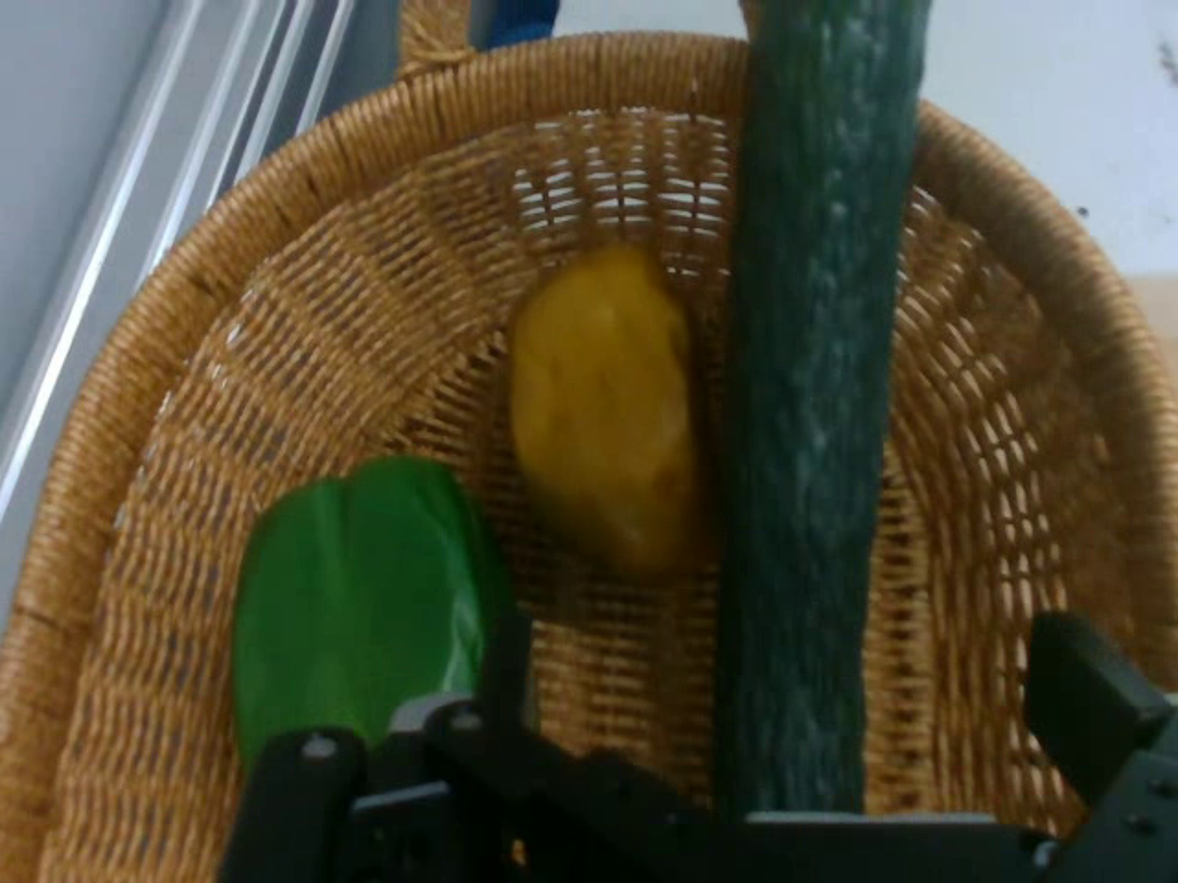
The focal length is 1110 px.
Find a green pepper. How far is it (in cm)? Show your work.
Pixel: (359, 606)
Opposite edges: (232, 653), (496, 555)
Span in pixels = sqrt((496 - 232)**2 + (653 - 555)**2) = 282 px
Physical span ~ 6.6 cm
Depth = focal length * physical span / span in pixels = 1110 * 6.6 / 282 = 26.0 cm
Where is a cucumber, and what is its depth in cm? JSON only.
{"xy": [818, 368], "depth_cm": 23.8}
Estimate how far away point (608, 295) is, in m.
0.291
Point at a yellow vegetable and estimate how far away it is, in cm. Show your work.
Pixel: (604, 407)
Opposite edges: (588, 252), (619, 574)
Span in pixels = sqrt((619 - 588)**2 + (574 - 252)**2) = 323 px
Physical span ~ 8.8 cm
Depth = focal length * physical span / span in pixels = 1110 * 8.8 / 323 = 30.2 cm
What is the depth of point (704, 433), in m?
0.277
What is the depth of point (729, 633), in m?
0.247
